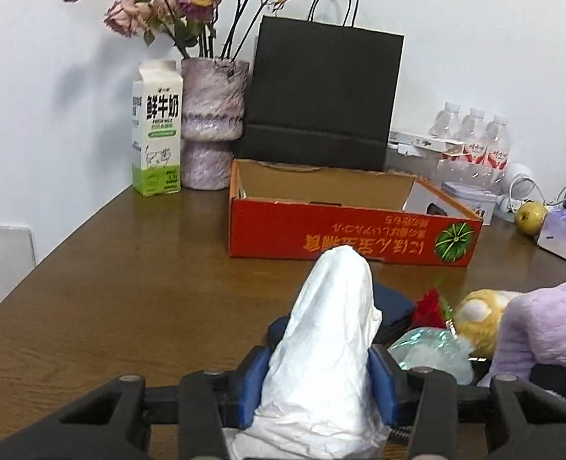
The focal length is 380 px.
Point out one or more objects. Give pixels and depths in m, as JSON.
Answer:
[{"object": "open red cardboard box", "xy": [352, 230], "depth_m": 0.450}, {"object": "black paper bag", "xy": [321, 96], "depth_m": 0.646}, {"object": "wooden table", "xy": [142, 287], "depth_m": 0.374}, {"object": "milk carton", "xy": [157, 143], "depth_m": 0.626}, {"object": "red rose", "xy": [429, 308], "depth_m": 0.295}, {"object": "crumpled white tissue", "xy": [332, 329], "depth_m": 0.136}]

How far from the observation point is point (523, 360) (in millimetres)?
161

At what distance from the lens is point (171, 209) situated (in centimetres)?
59.5

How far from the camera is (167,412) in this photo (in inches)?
3.68

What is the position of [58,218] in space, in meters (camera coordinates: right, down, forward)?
(-0.562, -0.038, 0.843)

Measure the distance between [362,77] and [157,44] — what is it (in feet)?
1.41

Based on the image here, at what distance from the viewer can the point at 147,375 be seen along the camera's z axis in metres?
0.26

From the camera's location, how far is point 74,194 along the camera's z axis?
82.2 centimetres

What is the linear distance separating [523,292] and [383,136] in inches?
14.37

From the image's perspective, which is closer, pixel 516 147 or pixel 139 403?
pixel 139 403

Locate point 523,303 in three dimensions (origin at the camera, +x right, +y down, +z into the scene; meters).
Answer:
(0.115, 0.034, 0.156)

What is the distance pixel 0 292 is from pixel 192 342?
98.4 cm

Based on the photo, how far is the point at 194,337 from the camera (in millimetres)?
309

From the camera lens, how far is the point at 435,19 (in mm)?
682

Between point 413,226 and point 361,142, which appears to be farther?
point 361,142

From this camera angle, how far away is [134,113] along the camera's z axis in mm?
621

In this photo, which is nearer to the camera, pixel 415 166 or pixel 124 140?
pixel 415 166

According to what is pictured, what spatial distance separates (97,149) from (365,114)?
580 millimetres
